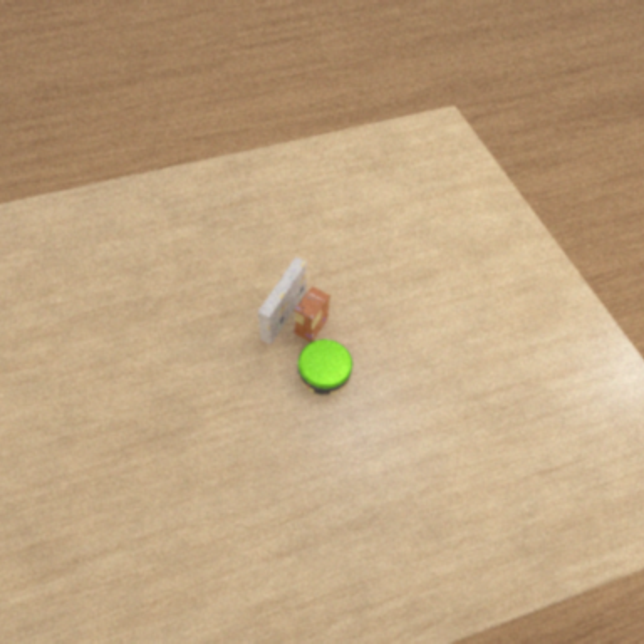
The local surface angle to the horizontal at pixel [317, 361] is 0 deg.
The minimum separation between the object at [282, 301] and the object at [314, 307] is 23 millimeters.
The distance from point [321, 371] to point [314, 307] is 99 millimeters.
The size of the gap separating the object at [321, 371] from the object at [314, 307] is 13 millimeters.
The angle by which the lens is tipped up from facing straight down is 32 deg.
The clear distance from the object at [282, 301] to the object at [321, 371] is 56 millimeters.
